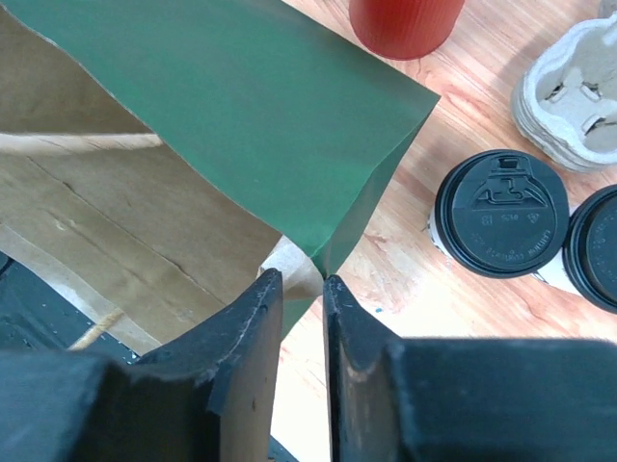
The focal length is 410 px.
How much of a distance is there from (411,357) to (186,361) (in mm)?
48

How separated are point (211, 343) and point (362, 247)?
1.046ft

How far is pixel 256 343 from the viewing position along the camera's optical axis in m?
0.094

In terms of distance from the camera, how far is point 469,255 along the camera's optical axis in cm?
27.5

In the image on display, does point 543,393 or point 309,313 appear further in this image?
point 309,313

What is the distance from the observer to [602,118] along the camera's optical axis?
35.1 cm

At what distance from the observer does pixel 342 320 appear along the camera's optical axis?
0.313ft

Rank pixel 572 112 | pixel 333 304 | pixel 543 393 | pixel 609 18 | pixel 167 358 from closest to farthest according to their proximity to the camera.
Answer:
1. pixel 543 393
2. pixel 167 358
3. pixel 333 304
4. pixel 609 18
5. pixel 572 112

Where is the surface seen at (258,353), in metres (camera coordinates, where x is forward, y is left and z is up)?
(0.096, 0.011, -0.028)

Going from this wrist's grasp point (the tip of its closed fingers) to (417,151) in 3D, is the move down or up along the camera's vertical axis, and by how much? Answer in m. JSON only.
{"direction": "up", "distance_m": 0.094}

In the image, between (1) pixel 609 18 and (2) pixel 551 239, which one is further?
(1) pixel 609 18

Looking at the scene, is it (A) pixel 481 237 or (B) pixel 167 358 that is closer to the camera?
(B) pixel 167 358

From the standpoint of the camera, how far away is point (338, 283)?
128mm

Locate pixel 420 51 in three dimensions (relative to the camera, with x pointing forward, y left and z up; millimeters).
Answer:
(391, -108, 172)

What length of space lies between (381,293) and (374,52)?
0.236 m

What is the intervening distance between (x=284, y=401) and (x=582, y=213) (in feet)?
0.967

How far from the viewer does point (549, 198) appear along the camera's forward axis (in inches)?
10.57

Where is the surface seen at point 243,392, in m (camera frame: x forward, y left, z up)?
(0.078, 0.012, -0.030)

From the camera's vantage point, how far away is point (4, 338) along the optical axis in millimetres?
411

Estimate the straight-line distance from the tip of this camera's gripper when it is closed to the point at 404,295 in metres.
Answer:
0.260

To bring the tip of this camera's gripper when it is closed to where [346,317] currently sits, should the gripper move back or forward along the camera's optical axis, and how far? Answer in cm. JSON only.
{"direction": "back", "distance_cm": 5.2}

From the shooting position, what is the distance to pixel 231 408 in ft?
0.223

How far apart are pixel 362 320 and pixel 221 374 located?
42mm

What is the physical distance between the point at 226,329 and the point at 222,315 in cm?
1.1

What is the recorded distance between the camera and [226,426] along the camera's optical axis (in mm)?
64

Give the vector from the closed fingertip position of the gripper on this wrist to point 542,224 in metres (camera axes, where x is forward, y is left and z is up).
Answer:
(0.119, -0.157, 0.021)

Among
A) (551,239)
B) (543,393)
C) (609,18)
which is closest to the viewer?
(543,393)
